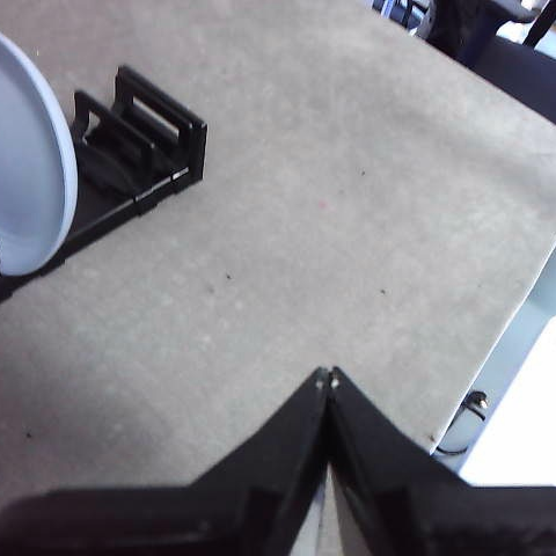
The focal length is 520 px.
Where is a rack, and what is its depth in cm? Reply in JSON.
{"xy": [141, 155], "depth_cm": 51.8}
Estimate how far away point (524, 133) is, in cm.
83.5
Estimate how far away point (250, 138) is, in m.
0.660
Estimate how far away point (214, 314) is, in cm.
49.6
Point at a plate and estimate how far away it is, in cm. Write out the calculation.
Pixel: (13, 161)
Edge pixels: (12, 43), (12, 273)
Apparent size = 273 - 43 = 230 px
True size ≈ 18.1 cm
Distance = focal length × true size / apparent size = 520 × 18.1 / 230 = 40.9 cm
